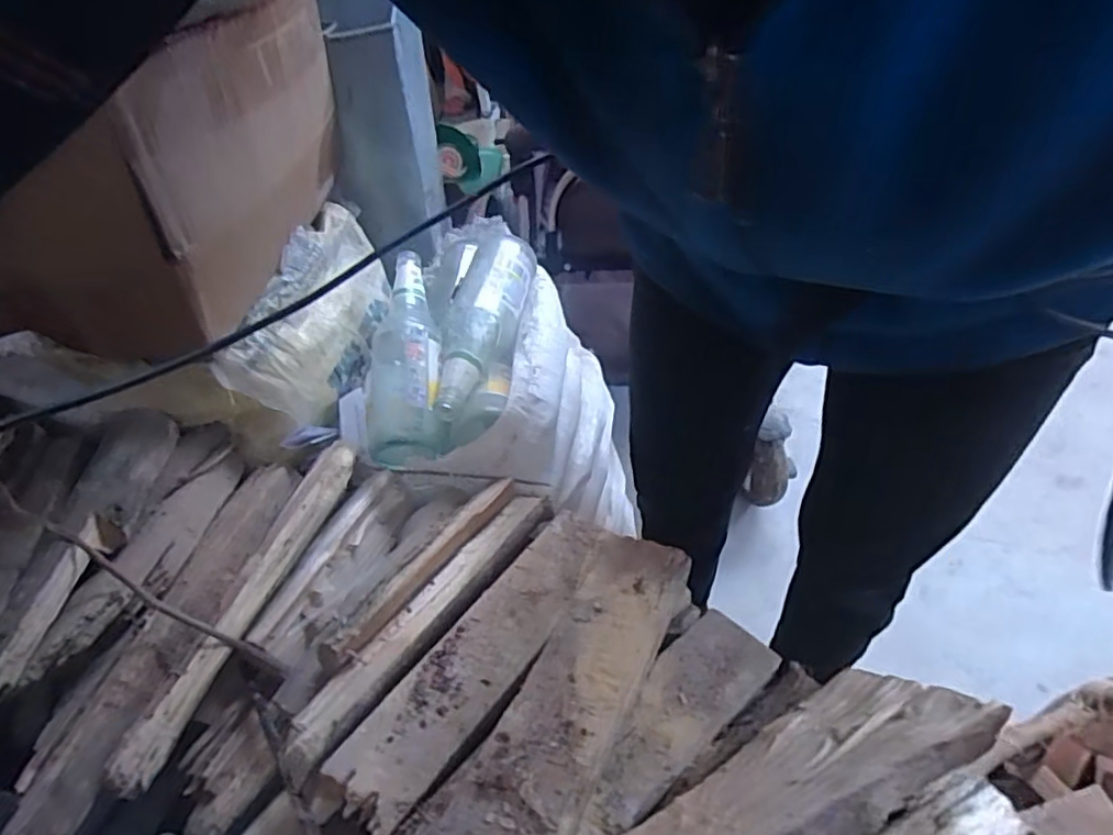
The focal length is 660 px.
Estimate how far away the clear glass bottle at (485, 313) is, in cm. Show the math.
Endpoints: (504, 226), (445, 423)
Real size ≈ 21.5 cm
Apparent size = sqrt((504 - 445)^2 + (423 - 226)^2) = 206 px
Depth = focal length * real size / apparent size = 660 * 21.5 / 206 = 68.9 cm
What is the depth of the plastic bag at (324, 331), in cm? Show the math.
Endpoints: (347, 207), (229, 394)
Real size ≈ 23.6 cm
Apparent size = sqrt((347 - 229)^2 + (394 - 207)^2) = 221 px
Depth = focal length * real size / apparent size = 660 * 23.6 / 221 = 70.5 cm
